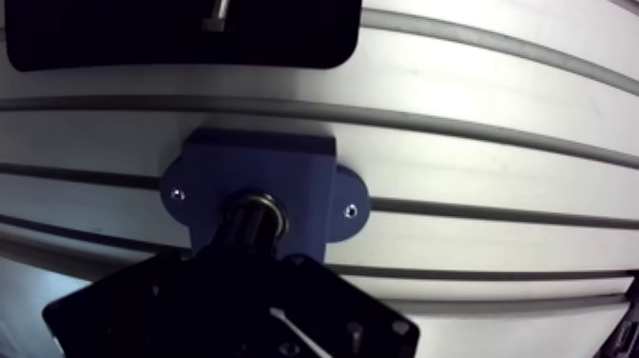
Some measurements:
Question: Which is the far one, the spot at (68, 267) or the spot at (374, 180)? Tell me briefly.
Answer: Farther: the spot at (68, 267)

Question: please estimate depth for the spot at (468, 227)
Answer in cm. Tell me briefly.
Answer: Looks like 20.9 cm.

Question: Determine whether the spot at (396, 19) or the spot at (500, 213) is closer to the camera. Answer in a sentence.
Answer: The spot at (396, 19) is in front.

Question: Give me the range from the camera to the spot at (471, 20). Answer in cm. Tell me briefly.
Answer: Somewhere near 15.4 cm.

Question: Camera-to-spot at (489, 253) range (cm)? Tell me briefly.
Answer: Close to 21.8 cm.

